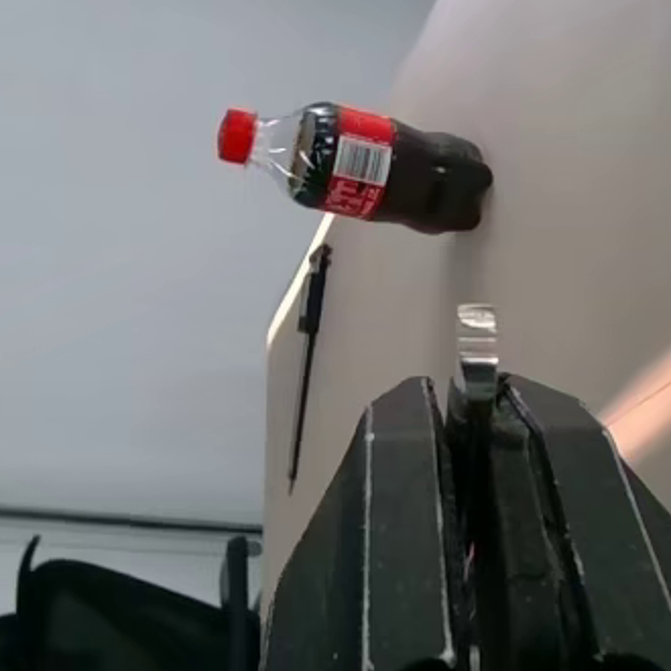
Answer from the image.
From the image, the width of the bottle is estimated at 6 cm.
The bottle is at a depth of 41 cm.
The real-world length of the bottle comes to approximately 15 cm.
